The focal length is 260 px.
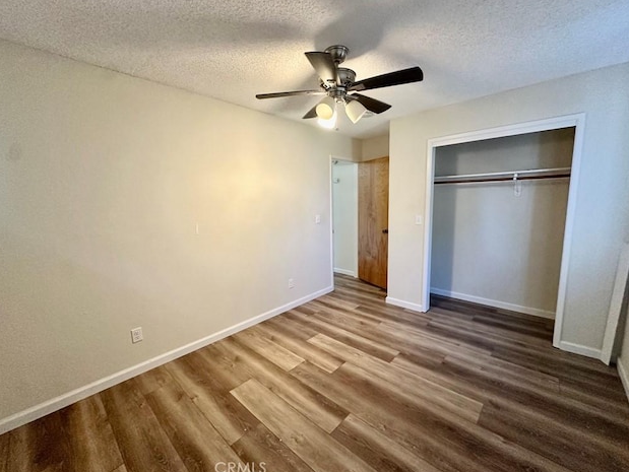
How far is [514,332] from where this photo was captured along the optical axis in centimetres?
272

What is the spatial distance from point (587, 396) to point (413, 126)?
282 centimetres

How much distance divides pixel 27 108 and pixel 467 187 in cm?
423

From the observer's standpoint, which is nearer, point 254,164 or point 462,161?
point 254,164

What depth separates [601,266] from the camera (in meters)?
2.19

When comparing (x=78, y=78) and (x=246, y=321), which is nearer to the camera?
(x=78, y=78)

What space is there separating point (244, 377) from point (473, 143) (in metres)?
3.73

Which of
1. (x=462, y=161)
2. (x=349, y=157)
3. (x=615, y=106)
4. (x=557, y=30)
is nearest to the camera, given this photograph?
(x=557, y=30)

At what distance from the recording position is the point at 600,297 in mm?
2219

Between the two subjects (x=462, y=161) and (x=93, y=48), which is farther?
(x=462, y=161)

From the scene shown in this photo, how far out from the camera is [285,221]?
3.26 metres

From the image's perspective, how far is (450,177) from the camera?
3505 millimetres

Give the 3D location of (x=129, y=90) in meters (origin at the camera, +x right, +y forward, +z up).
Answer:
(-1.44, 2.01, 1.13)

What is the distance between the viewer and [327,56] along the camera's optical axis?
139 cm

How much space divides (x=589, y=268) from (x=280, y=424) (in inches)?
109

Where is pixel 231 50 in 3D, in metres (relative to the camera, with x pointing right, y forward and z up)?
(-0.56, 1.72, 1.24)

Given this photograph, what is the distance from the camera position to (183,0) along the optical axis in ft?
4.23

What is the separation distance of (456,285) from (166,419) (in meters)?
3.61

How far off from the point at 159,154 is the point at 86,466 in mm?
2095

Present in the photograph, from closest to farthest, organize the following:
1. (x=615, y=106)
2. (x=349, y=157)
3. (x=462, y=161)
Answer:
(x=615, y=106)
(x=462, y=161)
(x=349, y=157)

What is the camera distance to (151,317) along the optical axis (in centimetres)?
226

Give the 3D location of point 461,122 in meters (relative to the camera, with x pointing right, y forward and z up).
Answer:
(1.56, 2.76, 1.21)

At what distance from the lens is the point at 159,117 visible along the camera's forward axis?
2167mm
